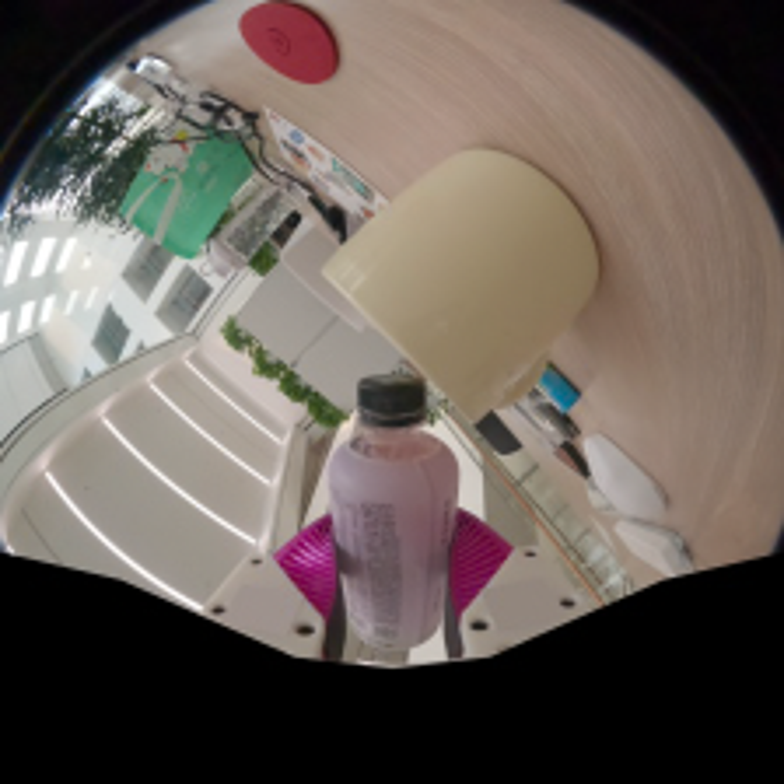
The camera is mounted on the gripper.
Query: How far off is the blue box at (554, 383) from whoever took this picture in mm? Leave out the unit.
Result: 223
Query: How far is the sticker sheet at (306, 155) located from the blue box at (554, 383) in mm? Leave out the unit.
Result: 351
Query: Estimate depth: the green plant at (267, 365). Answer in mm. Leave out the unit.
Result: 3019
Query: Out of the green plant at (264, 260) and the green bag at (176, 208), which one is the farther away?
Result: green plant
